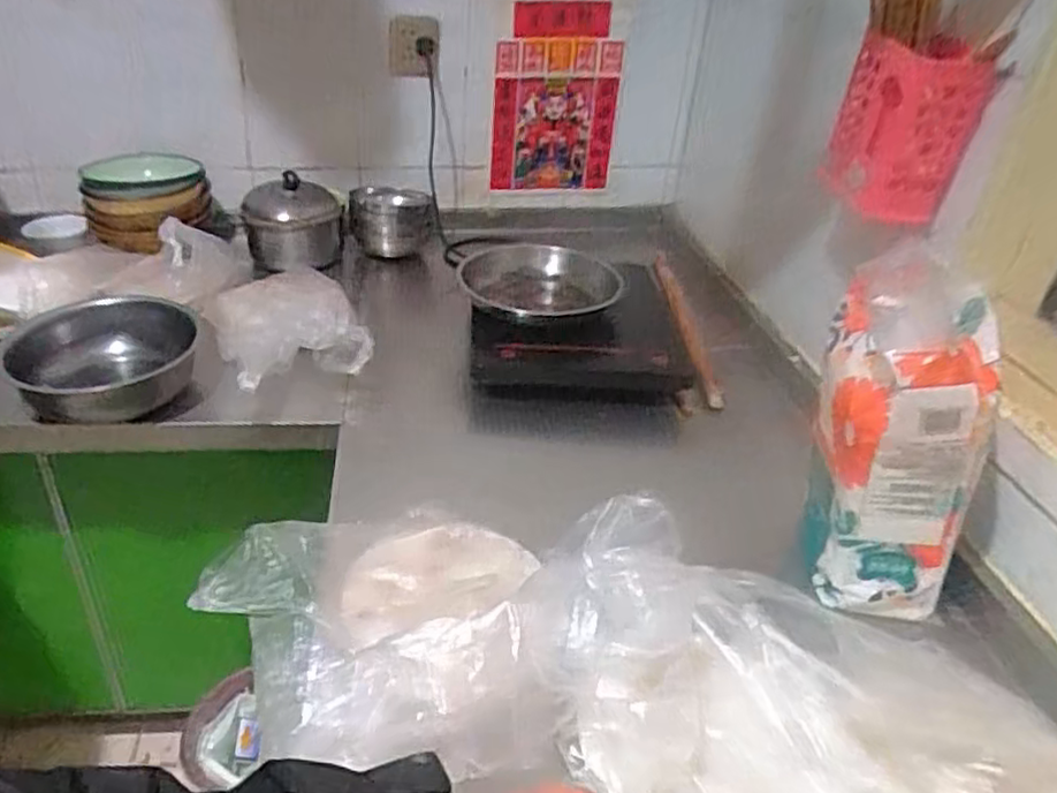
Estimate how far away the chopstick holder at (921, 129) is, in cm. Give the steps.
Edges: (942, 40), (876, 222)
Physical size ≈ 18.1 cm
Apparent size = √((942 - 876)² + (222 - 40)²) = 194 px
Focal length ≈ 770 px
Distance from the camera = focal length · physical size / apparent size = 770 · 18.1 / 194 = 71.8 cm
